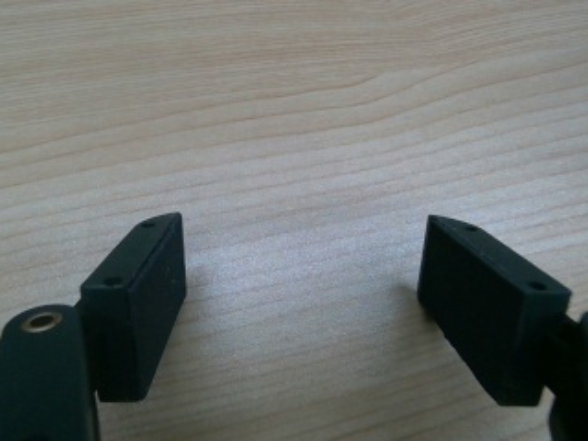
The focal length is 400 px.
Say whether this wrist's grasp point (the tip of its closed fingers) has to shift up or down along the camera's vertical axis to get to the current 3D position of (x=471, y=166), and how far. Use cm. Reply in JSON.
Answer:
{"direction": "up", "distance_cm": 2.6}

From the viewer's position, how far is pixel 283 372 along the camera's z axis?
0.101 metres

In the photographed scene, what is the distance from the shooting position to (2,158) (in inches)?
4.96

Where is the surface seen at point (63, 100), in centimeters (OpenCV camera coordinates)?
(-8.5, -4.4, 14.0)

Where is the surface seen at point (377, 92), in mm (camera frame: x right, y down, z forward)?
(31, -47, 150)

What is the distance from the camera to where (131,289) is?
2.48 inches

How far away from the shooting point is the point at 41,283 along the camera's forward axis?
0.351 feet

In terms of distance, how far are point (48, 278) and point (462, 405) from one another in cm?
11.5

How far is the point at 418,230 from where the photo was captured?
124 mm

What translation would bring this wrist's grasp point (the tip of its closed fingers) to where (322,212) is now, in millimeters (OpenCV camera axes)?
(7, -10, 11)

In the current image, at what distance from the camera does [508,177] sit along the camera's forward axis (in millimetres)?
136

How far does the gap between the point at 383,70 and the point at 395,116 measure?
0.024 metres

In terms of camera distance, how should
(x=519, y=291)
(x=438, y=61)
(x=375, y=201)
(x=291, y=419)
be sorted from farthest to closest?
(x=438, y=61)
(x=375, y=201)
(x=291, y=419)
(x=519, y=291)

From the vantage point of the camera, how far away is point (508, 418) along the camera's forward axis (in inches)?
3.82

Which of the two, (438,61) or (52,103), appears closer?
(52,103)

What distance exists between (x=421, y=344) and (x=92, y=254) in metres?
0.095

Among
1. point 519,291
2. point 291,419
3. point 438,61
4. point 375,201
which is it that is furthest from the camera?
point 438,61

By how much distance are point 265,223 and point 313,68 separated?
0.229ft

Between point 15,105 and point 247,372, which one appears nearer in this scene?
point 247,372

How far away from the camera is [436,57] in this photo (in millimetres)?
162

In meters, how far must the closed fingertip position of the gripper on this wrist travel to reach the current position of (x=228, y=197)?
0.029

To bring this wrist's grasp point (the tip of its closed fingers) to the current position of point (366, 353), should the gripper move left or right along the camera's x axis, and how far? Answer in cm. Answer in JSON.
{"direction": "right", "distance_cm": 1.8}

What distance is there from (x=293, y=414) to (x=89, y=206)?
0.279 feet

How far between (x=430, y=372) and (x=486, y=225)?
4.9 centimetres

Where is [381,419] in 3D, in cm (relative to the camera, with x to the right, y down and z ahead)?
(2.1, 4.8, 9.8)

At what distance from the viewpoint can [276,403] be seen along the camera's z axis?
9.8cm
